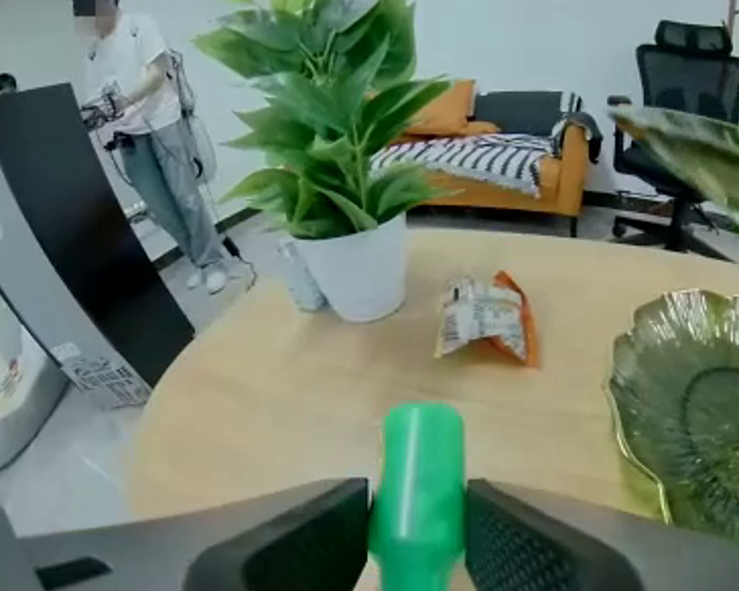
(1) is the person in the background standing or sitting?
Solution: standing up
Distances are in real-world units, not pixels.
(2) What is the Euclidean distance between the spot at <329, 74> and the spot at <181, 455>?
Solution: ~33.4 centimeters
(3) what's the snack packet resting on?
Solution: it's on a light wooden table with a rounded edge.
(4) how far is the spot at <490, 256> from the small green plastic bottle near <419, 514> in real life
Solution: ~33.0 centimeters
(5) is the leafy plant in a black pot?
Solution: no, the pot is white
